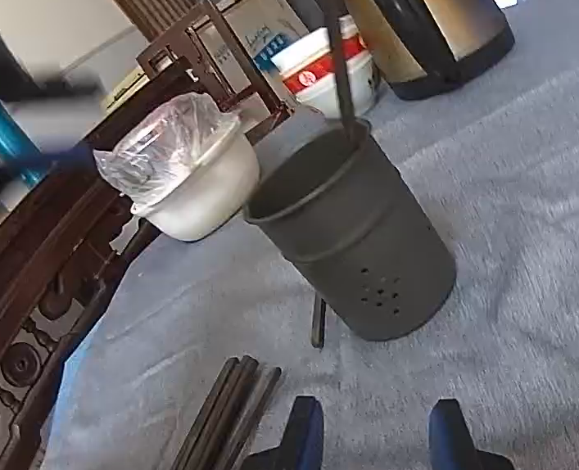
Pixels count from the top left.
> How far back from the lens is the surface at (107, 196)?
About 807 mm.
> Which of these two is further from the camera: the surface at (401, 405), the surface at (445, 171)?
The surface at (445, 171).
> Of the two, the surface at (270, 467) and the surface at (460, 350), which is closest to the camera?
The surface at (270, 467).
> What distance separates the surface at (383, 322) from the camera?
About 263 mm.
